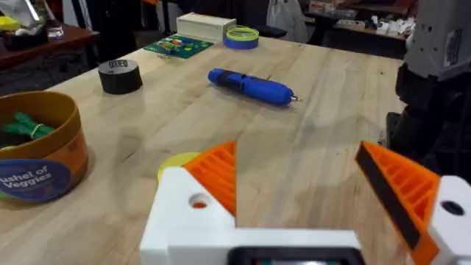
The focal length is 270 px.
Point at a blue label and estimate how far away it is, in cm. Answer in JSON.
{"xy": [34, 179], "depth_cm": 31.4}
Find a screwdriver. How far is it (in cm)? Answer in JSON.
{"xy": [266, 90], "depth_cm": 55.7}
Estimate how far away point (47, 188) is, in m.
0.332
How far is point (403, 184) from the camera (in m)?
0.158
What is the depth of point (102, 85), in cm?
59.8
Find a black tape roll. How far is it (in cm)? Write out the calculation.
Pixel: (120, 73)
Edges: (101, 81), (139, 71)
Size in the image = √((139 − 101)² + (81 − 71)²) = 39 px
Physical size ≈ 8.3 cm
Distance = focal length × physical size / size in the image = 270 × 8.3 / 39 = 57.5 cm
